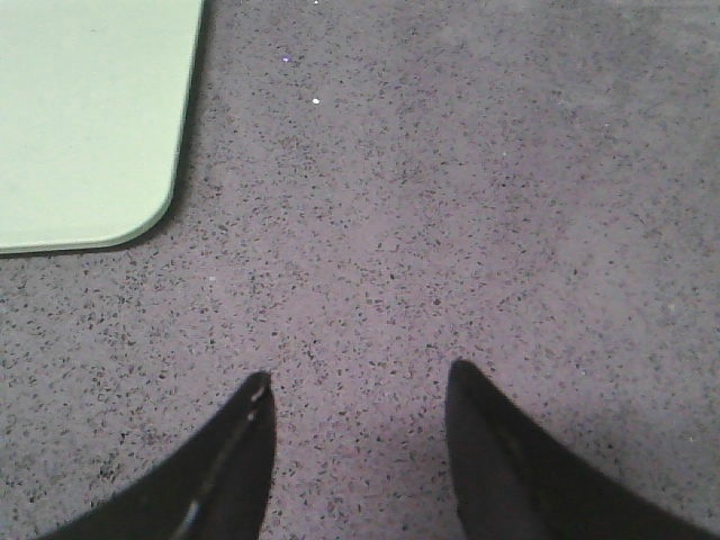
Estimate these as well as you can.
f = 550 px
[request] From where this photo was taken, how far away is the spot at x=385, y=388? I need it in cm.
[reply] ~25.6 cm.
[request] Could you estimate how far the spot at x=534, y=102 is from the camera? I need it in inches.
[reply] ~14.0 in.
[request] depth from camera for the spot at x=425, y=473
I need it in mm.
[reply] ~235 mm.
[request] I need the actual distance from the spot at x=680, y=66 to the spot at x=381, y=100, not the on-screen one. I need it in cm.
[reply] ~19.9 cm.
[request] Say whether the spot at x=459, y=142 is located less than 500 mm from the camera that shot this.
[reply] Yes.
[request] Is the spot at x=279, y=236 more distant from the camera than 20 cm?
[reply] Yes.
